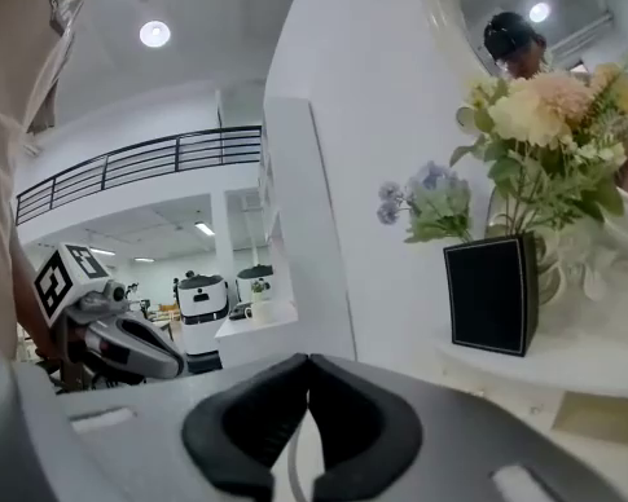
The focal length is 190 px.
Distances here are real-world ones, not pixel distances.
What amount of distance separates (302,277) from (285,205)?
1.146 feet

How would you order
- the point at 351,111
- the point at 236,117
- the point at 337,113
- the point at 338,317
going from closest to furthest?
1. the point at 351,111
2. the point at 337,113
3. the point at 338,317
4. the point at 236,117

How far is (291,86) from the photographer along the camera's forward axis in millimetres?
1276

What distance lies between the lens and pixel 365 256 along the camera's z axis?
727 mm

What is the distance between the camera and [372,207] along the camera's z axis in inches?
25.23

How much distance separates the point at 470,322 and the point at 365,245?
0.541m

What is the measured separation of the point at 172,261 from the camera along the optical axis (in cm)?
498.4

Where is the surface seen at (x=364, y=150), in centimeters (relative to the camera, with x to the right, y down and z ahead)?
(17.3, -34.3, 62.0)

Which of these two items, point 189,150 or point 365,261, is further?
point 189,150

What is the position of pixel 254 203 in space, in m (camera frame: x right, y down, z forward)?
(-1.143, -0.916, 3.628)

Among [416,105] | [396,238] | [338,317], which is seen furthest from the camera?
[338,317]

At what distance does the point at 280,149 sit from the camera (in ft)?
3.061

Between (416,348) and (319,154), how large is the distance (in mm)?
967

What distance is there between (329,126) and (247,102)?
155.67 inches

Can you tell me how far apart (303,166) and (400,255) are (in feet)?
2.218

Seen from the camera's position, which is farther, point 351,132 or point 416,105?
point 351,132

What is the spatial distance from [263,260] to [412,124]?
4419mm

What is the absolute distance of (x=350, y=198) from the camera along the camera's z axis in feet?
2.549

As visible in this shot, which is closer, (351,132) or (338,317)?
(351,132)

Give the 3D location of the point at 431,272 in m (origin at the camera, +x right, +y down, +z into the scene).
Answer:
(0.284, 0.050, 0.431)

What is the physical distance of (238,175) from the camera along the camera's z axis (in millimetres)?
3006

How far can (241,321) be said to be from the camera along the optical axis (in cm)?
99.8

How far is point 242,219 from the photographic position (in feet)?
12.888
